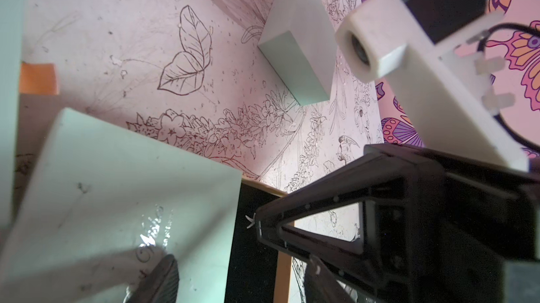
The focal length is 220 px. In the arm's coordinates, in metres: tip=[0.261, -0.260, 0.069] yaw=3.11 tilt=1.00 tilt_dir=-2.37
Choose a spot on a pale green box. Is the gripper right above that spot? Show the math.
Pale green box: at (107, 216)
Spot straight below the gripper: (207, 257)
Error right in the image ~ -0.047 m
Error up in the image ~ 0.023 m
Image right, in the arm's axes = (cos(yaw), sin(yaw)) = (cos(3.11), sin(3.11)) = (-1.000, 0.032)
Image up, in the arm's axes = (-sin(yaw), cos(yaw)) = (-0.032, -1.000)
Move = error right * image right + error up * image up = -0.047 * (-1.000, 0.032) + 0.023 * (-0.032, -1.000) = (0.046, -0.025) m
Goal = tip + move = (0.261, -0.260) + (0.046, -0.025) = (0.307, -0.285) m
Distance to move = sqrt(0.046**2 + (-0.025)**2) = 0.052 m
Lined up (within 0.02 m)? 0.052 >= 0.02, so no
